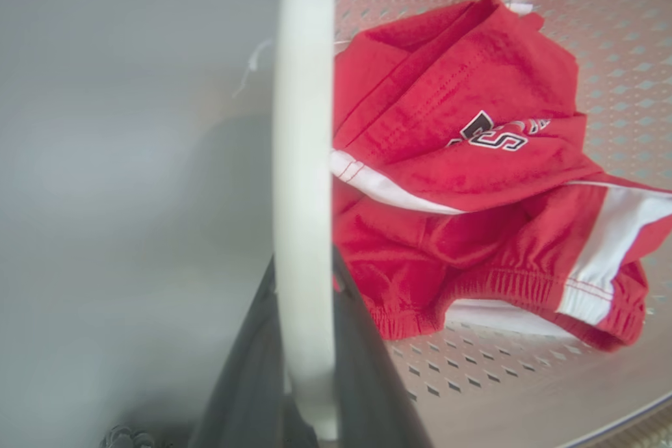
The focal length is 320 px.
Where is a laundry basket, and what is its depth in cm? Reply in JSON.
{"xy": [507, 388], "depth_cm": 15.8}
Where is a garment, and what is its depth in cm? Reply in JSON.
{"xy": [481, 214], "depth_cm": 18.3}
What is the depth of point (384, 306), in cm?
19.1
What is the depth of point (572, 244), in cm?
15.7
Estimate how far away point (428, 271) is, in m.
0.200
